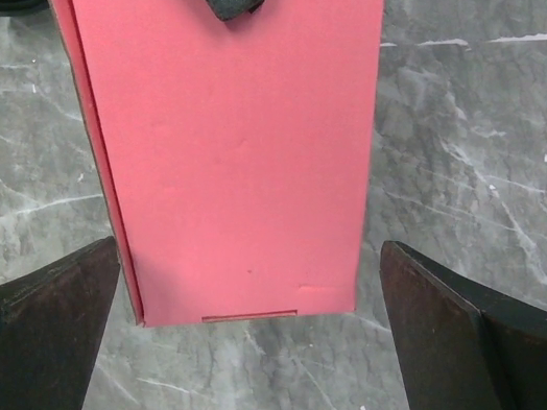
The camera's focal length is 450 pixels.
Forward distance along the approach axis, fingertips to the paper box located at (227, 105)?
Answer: 1.8 centimetres
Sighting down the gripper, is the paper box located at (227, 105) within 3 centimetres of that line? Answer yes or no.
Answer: No
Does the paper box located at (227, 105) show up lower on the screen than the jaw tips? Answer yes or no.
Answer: No
